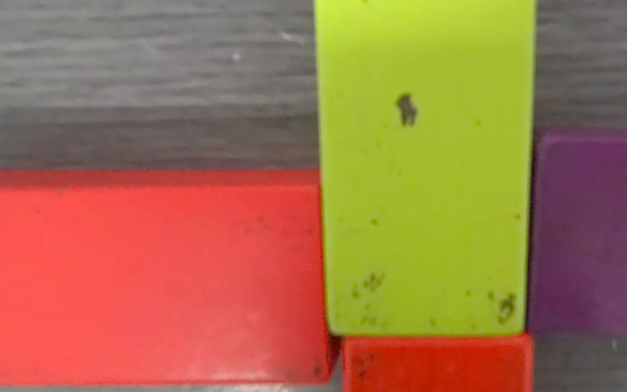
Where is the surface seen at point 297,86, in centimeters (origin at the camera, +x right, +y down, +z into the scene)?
(-0.2, -1.7, 8.6)

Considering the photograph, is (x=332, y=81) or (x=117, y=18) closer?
(x=332, y=81)

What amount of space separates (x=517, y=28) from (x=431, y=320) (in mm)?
39

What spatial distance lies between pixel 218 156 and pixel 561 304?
0.060m

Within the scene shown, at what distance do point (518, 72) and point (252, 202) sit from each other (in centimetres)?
4.1

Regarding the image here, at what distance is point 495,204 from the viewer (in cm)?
6.6

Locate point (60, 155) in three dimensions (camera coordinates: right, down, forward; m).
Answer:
(-0.040, -0.007, 0.099)

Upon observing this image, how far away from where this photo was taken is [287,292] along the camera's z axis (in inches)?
3.08

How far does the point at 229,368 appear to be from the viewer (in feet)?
0.274

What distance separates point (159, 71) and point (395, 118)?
0.144 ft

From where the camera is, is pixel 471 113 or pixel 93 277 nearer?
pixel 471 113

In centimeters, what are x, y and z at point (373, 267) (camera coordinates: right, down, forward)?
(0.9, 0.9, 7.2)

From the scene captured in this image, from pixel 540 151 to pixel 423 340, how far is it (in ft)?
0.100

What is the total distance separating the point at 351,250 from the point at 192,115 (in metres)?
0.037

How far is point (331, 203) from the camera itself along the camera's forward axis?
71 mm

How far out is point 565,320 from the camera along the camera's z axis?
0.069 meters

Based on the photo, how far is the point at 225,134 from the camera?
91 mm

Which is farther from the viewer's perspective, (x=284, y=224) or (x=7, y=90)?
(x=7, y=90)

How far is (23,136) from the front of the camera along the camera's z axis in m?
0.100

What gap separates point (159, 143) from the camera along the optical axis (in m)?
0.095

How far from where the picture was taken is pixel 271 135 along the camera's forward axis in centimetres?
8.9
